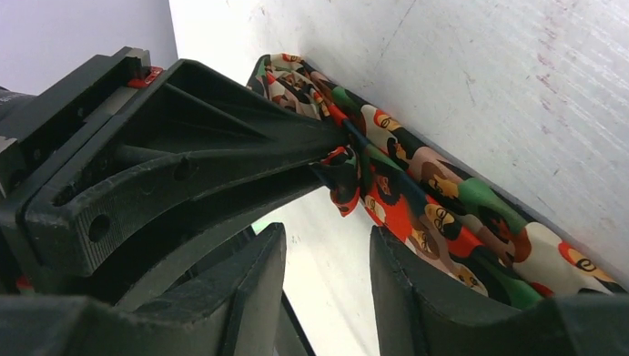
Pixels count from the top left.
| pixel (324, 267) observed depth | 11.3in |
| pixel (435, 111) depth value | 5.4in |
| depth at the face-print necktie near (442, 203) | 5.5in |
